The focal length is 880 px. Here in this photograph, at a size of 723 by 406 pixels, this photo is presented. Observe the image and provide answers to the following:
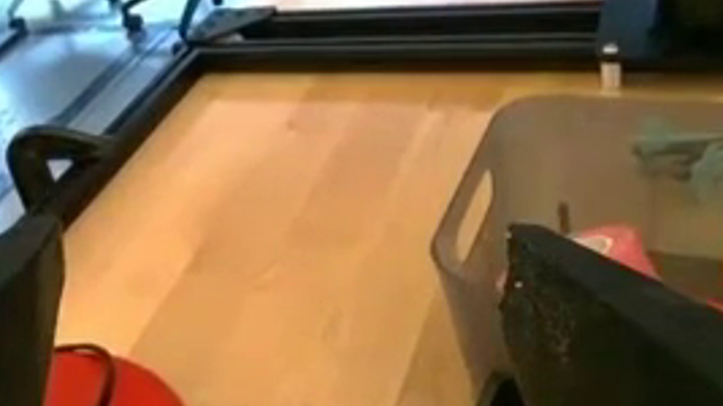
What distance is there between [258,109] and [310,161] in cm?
8.8

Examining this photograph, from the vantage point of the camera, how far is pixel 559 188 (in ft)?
1.459

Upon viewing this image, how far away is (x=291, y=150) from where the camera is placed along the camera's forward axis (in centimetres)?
58.9

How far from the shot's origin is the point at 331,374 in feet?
1.389

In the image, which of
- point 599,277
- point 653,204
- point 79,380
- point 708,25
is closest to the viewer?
point 599,277

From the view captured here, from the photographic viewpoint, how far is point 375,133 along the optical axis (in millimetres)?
590

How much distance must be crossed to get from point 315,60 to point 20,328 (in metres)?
0.604

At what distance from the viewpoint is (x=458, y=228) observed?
1.291 ft

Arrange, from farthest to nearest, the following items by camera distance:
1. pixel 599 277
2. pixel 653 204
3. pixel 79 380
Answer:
pixel 653 204 > pixel 79 380 > pixel 599 277

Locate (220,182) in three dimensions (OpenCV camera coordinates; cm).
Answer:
(-9.3, -1.3, 57.0)

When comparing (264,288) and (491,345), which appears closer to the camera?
(491,345)

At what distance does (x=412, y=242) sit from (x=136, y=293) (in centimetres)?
15.6

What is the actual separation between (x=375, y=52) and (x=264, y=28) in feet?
0.397

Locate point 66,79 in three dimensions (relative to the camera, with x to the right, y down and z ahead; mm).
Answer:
(-1013, -418, 2876)

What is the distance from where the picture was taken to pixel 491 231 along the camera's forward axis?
0.412m

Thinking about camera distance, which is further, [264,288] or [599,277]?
[264,288]

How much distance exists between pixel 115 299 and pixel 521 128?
0.237 metres

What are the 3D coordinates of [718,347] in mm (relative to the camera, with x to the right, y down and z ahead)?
(29, 12, 81)

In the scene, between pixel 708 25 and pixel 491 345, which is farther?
pixel 708 25

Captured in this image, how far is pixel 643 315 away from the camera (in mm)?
87

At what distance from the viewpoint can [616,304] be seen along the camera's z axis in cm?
8.9

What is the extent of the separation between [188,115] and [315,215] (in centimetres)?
17.7

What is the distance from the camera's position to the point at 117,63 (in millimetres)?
2909
